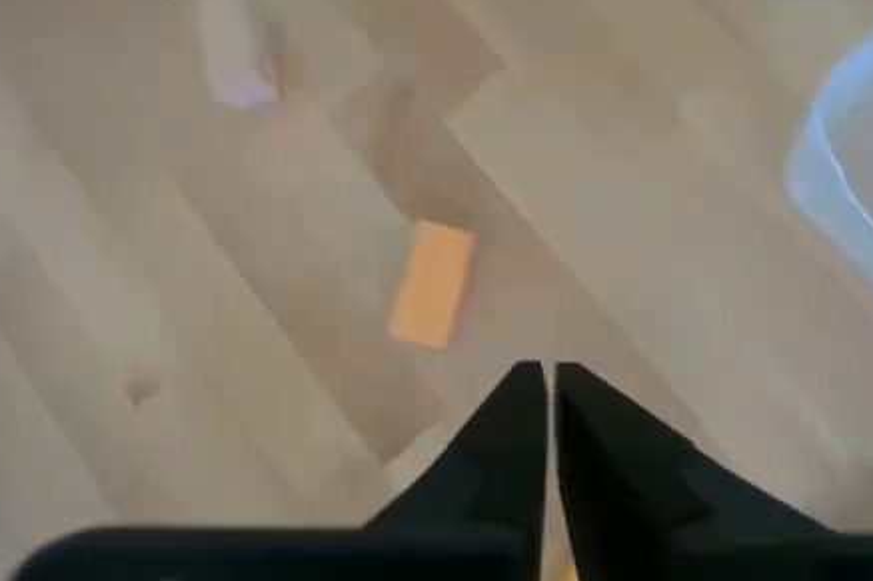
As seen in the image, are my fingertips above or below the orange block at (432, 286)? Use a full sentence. In the image, the fingertips are below the orange block at (432, 286).
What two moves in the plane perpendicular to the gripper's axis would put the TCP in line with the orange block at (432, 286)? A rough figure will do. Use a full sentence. In the end effector's frame, pointing the fingers straight at the orange block at (432, 286) calls for a shift of 34 mm to the left and 63 mm down.
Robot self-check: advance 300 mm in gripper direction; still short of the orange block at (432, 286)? no
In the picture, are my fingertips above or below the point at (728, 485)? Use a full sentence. In the picture, the fingertips are above the point at (728, 485).
